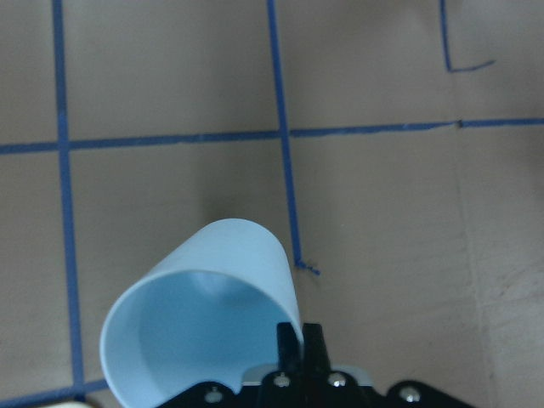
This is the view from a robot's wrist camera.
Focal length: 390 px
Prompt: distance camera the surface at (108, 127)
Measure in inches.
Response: 16.6 inches

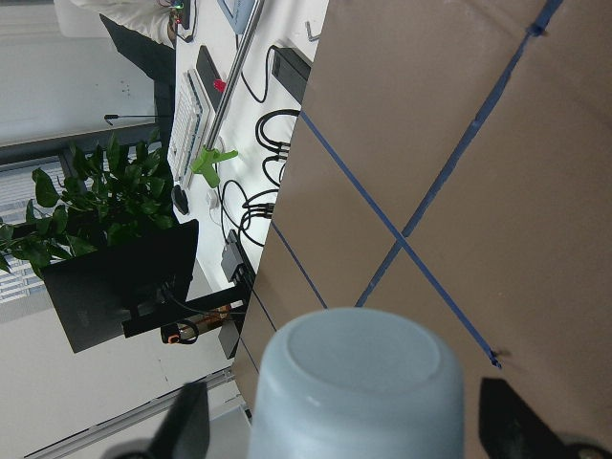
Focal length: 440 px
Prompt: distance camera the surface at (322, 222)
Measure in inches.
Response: 25.6 inches

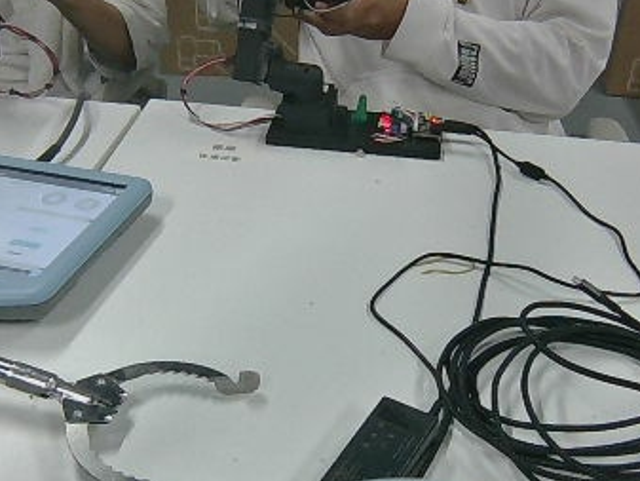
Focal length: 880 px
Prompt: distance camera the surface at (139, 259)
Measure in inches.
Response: 32.1 inches

